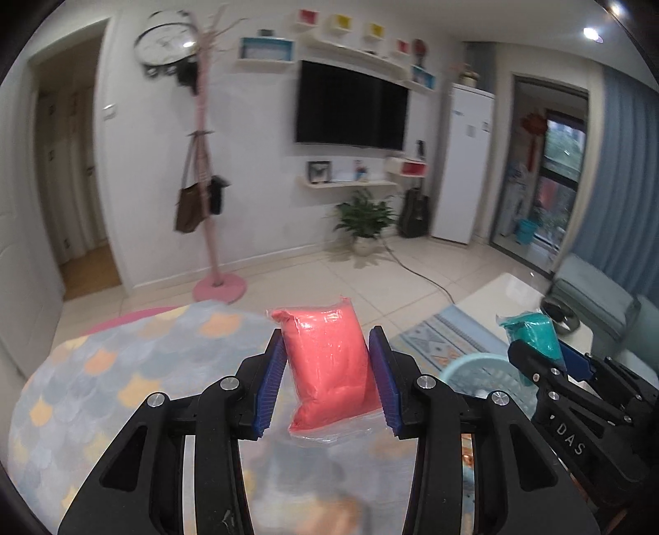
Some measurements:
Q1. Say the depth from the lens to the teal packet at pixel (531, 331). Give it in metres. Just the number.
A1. 0.130

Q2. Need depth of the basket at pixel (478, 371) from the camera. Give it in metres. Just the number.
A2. 0.404

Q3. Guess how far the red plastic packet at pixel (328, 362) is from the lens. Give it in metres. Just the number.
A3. 0.112

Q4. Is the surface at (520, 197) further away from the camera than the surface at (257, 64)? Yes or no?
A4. Yes

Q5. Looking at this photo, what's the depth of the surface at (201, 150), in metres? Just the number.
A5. 1.117

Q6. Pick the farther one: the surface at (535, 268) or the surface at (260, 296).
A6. surface at (535, 268)

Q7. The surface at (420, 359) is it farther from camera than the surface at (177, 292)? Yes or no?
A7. No

